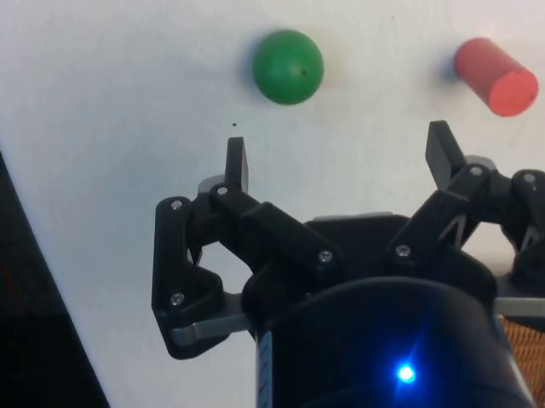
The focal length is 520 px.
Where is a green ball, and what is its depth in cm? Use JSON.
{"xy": [288, 66], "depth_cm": 30.0}
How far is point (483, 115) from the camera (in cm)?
36.6
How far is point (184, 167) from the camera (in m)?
0.383
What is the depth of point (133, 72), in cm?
34.1
